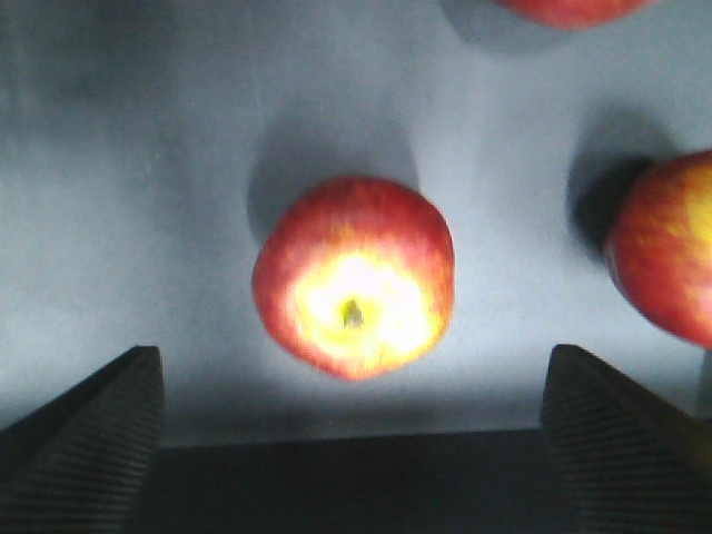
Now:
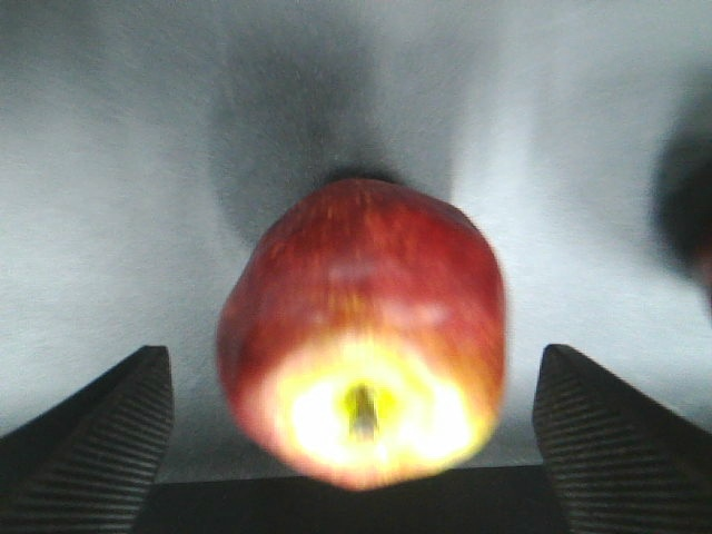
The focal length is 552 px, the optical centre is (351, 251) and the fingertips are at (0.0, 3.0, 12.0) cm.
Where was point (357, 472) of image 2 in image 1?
[350, 362]
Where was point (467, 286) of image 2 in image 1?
[421, 226]
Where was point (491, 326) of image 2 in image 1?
[438, 255]
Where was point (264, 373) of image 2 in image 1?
[288, 284]
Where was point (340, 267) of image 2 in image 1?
[338, 212]
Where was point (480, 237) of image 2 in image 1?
[430, 204]
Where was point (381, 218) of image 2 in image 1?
[364, 185]
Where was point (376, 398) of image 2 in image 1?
[363, 309]
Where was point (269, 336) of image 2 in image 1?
[292, 259]
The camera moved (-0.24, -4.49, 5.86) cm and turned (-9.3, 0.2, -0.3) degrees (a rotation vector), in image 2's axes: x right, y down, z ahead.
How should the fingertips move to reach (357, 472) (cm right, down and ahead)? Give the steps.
Same point in image 1: (350, 362)
Lens distortion: small
With the camera's turn undone = (350, 362) rotated by (9.3, -0.2, 0.3) degrees = (348, 271)
Parallax in y = 271 - 472 = -201 px
Pixels from centre = 271 - 251 = 20 px
Depth = (focal length × move down - pixels from centre × move ahead) / parallax = (552 × (-4.49) - 20 × 5.86) / (-201) = (-2478.48 - 117.2) / (-201) = -2595.68 / (-201) = 12.9 cm
Right of the camera = (x - centre x) × depth / focal length = (357 - 351) × 12.9 / 552 = 0.1 cm
Down from the camera = (y - centre y) × depth / focal length = (472 - 251) × 12.9 / 552 = 5.2 cm
From the fingertips = (right, down, depth) - fingertips = (0.1, 5.2, 12.9) - (0.0, 3.0, 12.0) = (0.1, 2.2, 0.9) cm
Would the fingertips close on that exact spot? no
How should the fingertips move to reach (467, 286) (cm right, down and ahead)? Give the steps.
Same point in image 1: (421, 226)
Lens distortion: small
With the camera's turn undone = (421, 226) rotated by (9.3, -0.2, 0.3) degrees = (421, 135)
Parallax in y = 135 - 286 = -151 px
Pixels from centre = 135 - 251 = -116 px
Depth = (focal length × move down - pixels from centre × move ahead) / parallax = (552 × (-4.49) - (-116) × 5.86) / (-151) = (-2478.48 - (-679.76)) / (-151) = -1798.72 / (-151) = 11.9 cm
Right of the camera = (x - centre x) × depth / focal length = (467 - 351) × 11.9 / 552 = 2.5 cm
Down from the camera = (y - centre y) × depth / focal length = (286 - 251) × 11.9 / 552 = 0.8 cm
From the fingertips = (right, down, depth) - fingertips = (2.5, 0.8, 11.9) - (0.0, 3.0, 12.0) = (2.5, -2.2, -0.1) cm
Would the fingertips close on that exact spot? no
